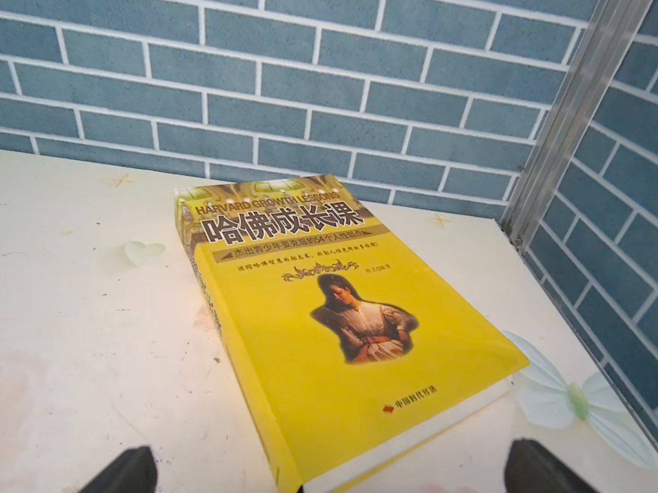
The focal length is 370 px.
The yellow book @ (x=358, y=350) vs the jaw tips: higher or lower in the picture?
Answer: The yellow book @ (x=358, y=350) is higher in the picture.
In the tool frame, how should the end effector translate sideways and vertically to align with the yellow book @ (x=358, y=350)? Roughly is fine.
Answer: Go 2 centimetres right and 7 centimetres down.
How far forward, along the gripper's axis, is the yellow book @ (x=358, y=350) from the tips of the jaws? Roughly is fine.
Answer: 12 centimetres or so.
